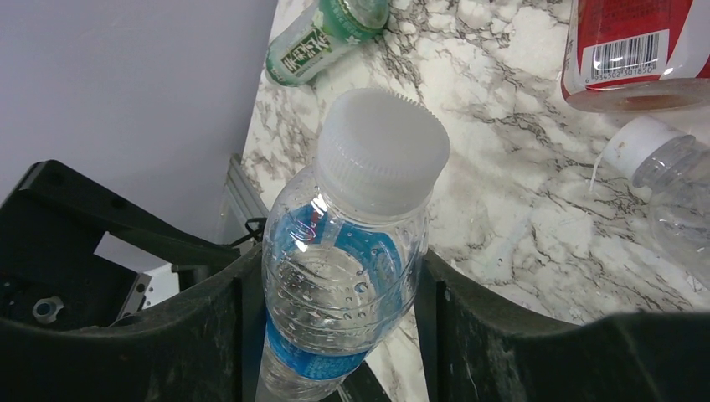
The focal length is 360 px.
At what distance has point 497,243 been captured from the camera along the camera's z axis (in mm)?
286

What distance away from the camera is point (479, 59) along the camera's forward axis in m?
0.295

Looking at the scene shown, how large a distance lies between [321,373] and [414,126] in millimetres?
96

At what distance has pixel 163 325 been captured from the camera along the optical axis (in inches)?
2.65

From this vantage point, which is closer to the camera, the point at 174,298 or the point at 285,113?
the point at 174,298

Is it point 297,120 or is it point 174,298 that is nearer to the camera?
point 174,298

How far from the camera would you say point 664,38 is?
151 mm

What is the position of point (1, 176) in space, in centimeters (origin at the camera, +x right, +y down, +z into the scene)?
(-54.4, -4.2, 54.8)

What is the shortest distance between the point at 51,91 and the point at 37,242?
1.522 feet

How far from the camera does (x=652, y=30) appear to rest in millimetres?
154

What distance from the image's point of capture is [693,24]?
0.146 meters

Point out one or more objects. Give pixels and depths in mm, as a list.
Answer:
- white cap (381,151): 88 mm

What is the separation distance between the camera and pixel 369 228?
10.5 cm

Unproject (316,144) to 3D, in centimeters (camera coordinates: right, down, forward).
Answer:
(-5.6, -8.0, 49.2)

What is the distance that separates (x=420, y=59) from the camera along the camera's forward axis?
345 millimetres

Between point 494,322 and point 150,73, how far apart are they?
66.2 cm

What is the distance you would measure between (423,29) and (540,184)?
0.607ft

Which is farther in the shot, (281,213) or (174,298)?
(281,213)
